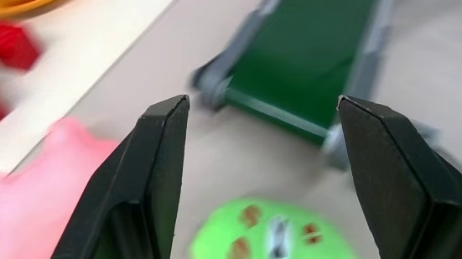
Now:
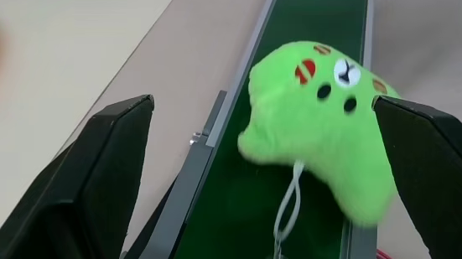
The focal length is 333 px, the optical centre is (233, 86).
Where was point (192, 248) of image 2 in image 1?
[250, 64]
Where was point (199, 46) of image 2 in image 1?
out of view
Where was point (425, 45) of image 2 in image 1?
out of view
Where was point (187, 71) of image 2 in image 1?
out of view
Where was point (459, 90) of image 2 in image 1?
out of view
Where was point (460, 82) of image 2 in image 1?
out of view
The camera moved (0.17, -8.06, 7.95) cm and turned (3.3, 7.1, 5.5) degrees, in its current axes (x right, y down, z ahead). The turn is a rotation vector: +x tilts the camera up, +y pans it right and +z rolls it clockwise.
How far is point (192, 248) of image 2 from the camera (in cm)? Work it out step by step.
Match in image 1: (250, 64)
Lens distortion: small
Corrected for the turn = (250, 64) rotated by (-3.3, -7.1, -5.5) degrees = (207, 84)
Parallax in y = 84 - 248 = -164 px
Pixels from centre = 84 - 86 = -2 px
Depth = (focal length * move down - pixels from centre * move ahead) / parallax = (333 * (-8.06) - (-2) * 7.95) / (-164) = (-2683.98 - (-15.9)) / (-164) = -2668.08 / (-164) = 16.3 cm
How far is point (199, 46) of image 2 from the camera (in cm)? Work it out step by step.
Match in image 1: out of view, so can't triangulate
Depth: about 35.0 cm
